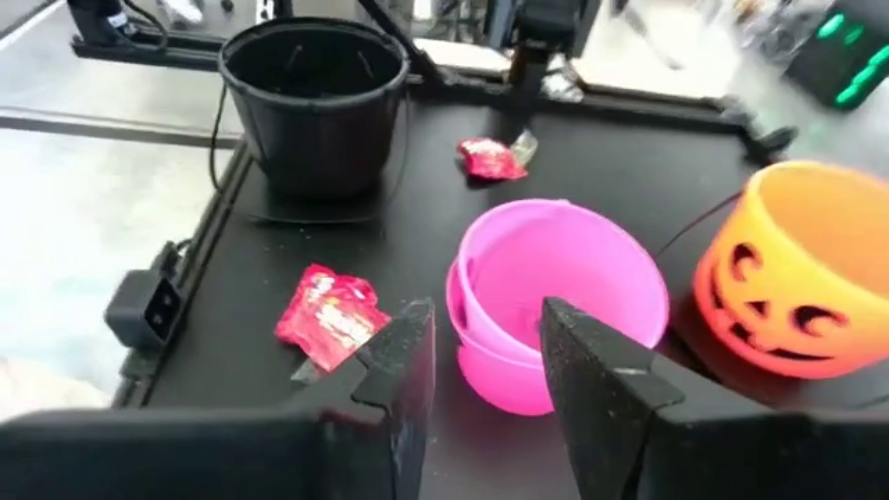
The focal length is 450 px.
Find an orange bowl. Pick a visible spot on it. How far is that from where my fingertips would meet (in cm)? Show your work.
Where the fingertips would meet: pixel (488, 323), depth ≈ 10.9 cm
Orange bowl: pixel (792, 275), depth ≈ 34.0 cm
Ahead = object depth − fingertip depth = 34.0 − 10.9 = 23.1 cm
Right of the fingertips ≈ 25.5 cm
Down from the fingertips ≈ 0.3 cm
Straight-line distance = √(ahead² + right² + down²) = √(23.1² + 25.5² + 0.3²) = 34.4 cm
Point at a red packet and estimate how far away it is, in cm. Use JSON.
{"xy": [331, 320], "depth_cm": 35.5}
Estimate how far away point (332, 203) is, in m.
0.49
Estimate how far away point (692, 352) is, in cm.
42.2
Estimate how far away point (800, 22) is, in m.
3.18
